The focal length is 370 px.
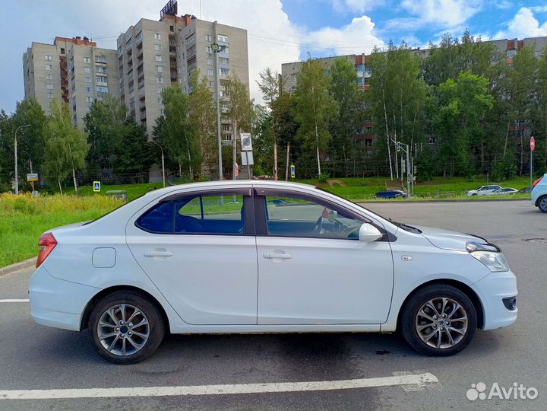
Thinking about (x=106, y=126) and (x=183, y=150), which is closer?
(x=183, y=150)

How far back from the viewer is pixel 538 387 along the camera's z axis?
3012 mm

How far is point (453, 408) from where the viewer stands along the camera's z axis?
2799 mm

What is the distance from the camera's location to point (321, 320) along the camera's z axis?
3465 millimetres

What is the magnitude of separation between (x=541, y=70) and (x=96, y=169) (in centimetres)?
7932

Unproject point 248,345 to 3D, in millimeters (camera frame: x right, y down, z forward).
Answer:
(-272, 1500, 3951)

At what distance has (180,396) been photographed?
3025 mm

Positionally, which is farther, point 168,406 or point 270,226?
point 270,226

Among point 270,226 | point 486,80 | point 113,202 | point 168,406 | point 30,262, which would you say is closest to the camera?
point 168,406

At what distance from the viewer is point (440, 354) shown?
3537 millimetres

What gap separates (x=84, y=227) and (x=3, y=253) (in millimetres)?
6470

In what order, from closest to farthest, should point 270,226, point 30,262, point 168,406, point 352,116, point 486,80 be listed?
1. point 168,406
2. point 270,226
3. point 30,262
4. point 486,80
5. point 352,116

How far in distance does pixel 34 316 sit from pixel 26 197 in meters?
17.8

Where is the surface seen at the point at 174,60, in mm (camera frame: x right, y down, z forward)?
(-19970, -29152, 74375)

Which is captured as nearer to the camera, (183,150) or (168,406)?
(168,406)

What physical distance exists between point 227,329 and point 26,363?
2074 millimetres

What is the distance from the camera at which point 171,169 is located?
71.8 m

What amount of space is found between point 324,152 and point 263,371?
185ft

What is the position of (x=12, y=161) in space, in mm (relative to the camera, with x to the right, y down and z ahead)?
(-48192, -8067, 68188)

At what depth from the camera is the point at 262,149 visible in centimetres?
6334

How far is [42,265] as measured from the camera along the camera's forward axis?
11.7 feet

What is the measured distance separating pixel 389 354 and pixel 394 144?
55.3 meters

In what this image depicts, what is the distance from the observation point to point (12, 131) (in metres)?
65.1
